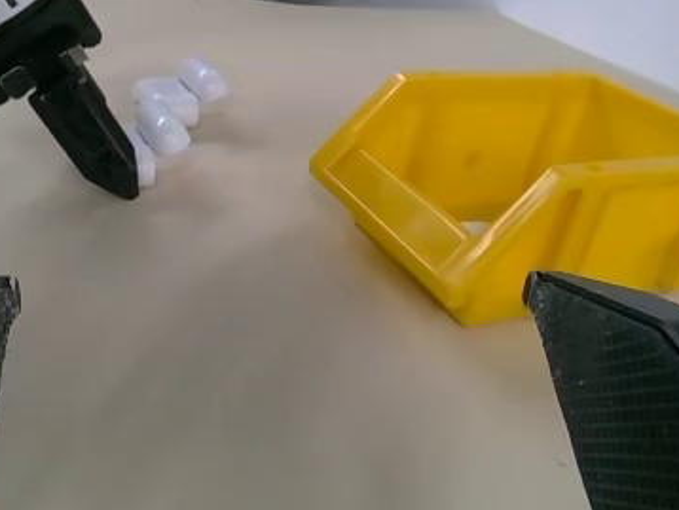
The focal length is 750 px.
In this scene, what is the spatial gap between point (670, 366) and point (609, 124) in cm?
40.8

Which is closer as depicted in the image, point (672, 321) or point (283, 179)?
point (672, 321)

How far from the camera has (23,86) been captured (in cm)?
32.6

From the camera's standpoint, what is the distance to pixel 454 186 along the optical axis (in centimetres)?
42.6

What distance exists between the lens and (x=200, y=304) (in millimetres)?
317

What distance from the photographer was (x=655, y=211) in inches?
13.52

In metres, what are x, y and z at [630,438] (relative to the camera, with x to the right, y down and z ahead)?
(0.030, 0.019, 0.083)

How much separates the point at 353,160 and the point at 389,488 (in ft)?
0.564

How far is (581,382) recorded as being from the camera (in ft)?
0.311

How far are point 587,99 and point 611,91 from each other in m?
0.015

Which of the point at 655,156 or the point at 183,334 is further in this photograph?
the point at 655,156

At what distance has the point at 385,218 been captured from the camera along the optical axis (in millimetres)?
348

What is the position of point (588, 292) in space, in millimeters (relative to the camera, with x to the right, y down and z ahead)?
(29, 4, 94)

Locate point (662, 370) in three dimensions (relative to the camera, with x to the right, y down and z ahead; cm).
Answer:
(3.1, 1.1, 7.8)

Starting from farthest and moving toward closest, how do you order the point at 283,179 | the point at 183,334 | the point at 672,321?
the point at 283,179
the point at 183,334
the point at 672,321

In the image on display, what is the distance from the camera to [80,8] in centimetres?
32.1

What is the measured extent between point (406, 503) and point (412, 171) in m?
0.205

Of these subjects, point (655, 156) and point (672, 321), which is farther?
point (655, 156)

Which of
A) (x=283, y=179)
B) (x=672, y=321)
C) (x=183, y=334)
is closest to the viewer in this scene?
(x=672, y=321)

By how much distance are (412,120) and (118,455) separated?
231 mm

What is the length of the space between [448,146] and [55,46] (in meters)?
0.208

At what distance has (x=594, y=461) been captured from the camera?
9.0 centimetres

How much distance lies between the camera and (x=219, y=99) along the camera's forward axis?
18.60 inches
